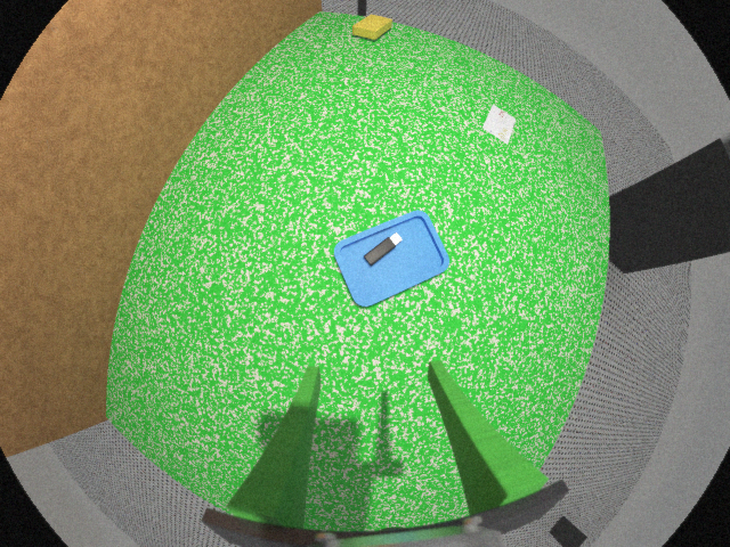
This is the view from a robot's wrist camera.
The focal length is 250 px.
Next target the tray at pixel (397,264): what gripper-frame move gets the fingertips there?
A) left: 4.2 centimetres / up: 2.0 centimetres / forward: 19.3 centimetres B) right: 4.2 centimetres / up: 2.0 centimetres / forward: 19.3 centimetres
B
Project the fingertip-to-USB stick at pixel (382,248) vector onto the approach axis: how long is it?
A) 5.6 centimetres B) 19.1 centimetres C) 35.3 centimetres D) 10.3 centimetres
B
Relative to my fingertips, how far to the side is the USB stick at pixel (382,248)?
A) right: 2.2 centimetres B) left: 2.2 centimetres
A
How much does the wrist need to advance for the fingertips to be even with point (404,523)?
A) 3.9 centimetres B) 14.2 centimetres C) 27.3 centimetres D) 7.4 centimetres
A
